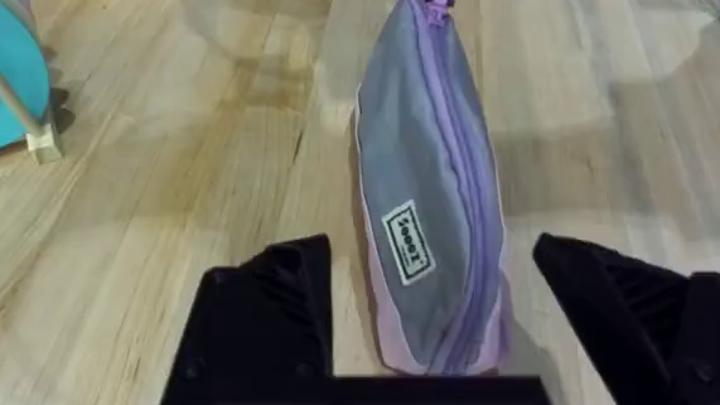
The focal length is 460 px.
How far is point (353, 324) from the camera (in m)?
0.259
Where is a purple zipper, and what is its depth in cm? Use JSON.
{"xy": [462, 172], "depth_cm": 20.7}
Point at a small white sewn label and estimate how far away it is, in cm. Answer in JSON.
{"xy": [406, 226], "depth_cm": 22.8}
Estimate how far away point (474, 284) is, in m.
0.195
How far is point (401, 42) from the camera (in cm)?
25.9
